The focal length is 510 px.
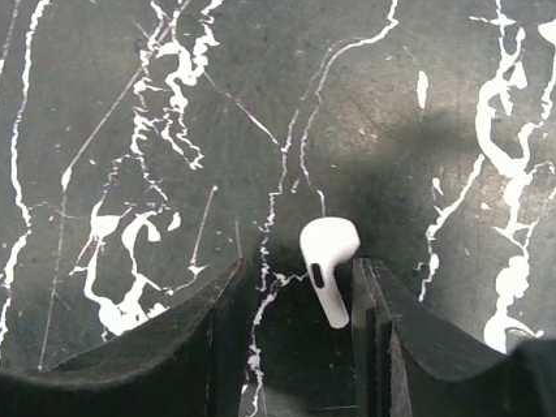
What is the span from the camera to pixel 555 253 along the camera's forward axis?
0.14 meters

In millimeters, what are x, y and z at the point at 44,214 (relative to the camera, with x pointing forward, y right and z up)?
(176, -76, -2)

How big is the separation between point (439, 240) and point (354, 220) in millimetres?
25

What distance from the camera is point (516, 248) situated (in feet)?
0.46

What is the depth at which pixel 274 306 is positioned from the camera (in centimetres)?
16.0

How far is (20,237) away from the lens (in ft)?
0.59

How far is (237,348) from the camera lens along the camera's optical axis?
0.384 ft

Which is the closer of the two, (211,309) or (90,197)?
(211,309)

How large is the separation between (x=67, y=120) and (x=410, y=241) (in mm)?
115

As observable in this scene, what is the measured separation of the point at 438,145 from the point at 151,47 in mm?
92

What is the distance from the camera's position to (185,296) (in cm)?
16.6

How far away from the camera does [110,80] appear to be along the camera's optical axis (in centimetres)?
16.6

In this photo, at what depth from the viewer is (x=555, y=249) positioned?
0.14 metres

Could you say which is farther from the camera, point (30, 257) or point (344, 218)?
point (30, 257)

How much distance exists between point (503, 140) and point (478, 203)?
19 millimetres

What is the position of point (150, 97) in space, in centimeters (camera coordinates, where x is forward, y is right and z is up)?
(16.4, -3.9, 3.5)

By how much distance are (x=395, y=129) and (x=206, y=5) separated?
0.07 m

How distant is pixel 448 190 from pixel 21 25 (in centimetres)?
14.4

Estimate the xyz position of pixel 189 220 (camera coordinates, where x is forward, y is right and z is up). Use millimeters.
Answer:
(164, -27, -4)

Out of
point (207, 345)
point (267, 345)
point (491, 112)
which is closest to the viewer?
point (207, 345)

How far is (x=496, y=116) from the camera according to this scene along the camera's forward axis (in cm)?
13.9

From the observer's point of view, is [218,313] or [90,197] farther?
[90,197]

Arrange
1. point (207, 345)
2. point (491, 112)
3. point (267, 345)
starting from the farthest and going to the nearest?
point (267, 345)
point (491, 112)
point (207, 345)
